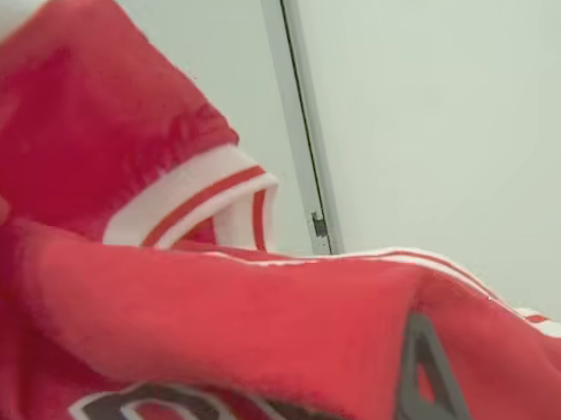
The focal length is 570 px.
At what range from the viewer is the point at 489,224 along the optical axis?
0.65m

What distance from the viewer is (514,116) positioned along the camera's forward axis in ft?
1.92

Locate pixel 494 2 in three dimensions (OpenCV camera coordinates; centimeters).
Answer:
(20.9, -20.5, 57.2)

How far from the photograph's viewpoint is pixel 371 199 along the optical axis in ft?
2.68

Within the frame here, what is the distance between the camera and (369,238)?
83.8 centimetres

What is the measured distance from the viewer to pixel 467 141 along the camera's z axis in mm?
648

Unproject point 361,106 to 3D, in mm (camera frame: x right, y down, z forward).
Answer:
(107, -136, 785)

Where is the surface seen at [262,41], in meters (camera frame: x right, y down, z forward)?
(-0.018, -0.212, 0.808)

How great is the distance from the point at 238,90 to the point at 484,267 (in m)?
0.39

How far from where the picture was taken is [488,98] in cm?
60.7

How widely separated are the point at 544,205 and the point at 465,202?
11.3 cm

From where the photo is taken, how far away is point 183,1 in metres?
0.75

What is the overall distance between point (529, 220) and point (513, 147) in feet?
0.27

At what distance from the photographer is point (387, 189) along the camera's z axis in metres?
0.78

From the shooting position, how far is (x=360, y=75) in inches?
30.38
